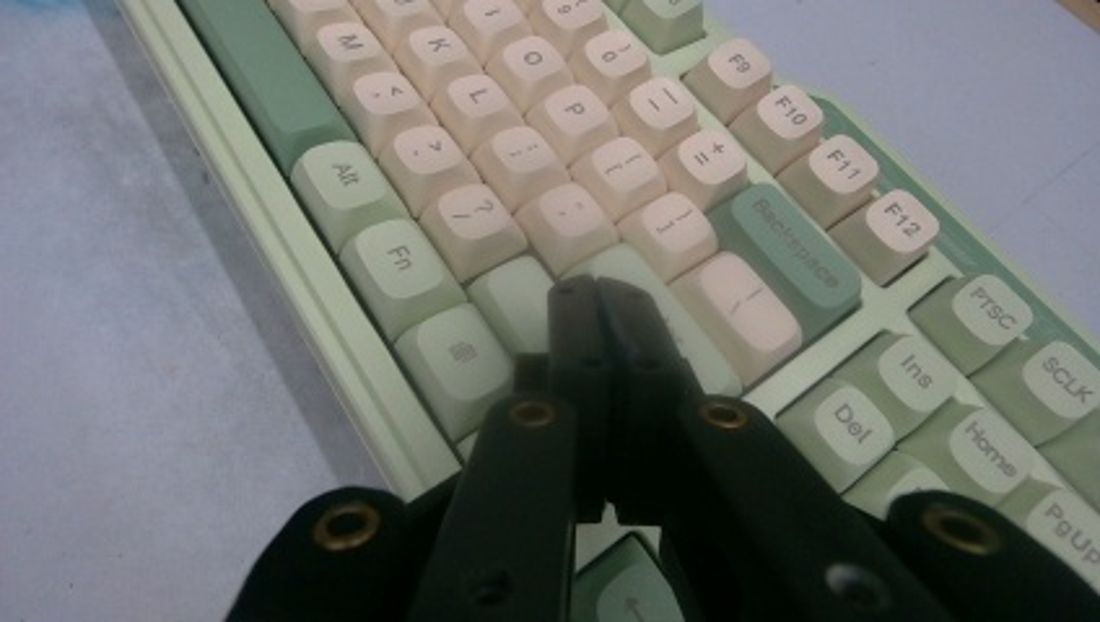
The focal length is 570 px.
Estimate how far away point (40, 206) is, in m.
0.131
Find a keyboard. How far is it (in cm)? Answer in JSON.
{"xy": [470, 149], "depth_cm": 13.0}
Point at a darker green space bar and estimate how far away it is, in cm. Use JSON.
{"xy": [281, 94], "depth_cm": 12.5}
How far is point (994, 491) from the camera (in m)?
0.106
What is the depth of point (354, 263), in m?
0.111
